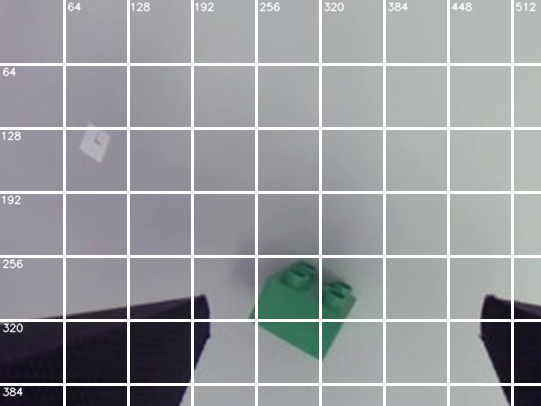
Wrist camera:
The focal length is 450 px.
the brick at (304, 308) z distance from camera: 15.6 cm
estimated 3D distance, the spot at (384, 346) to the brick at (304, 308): 4.7 cm
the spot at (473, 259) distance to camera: 16.5 cm
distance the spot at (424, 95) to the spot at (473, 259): 7.0 cm
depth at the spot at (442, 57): 16.6 cm
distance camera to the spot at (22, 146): 24.3 cm
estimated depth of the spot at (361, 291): 18.0 cm
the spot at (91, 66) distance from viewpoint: 22.4 cm
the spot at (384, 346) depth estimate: 17.7 cm
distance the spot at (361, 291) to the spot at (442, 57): 10.3 cm
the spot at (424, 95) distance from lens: 16.9 cm
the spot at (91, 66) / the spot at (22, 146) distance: 7.0 cm
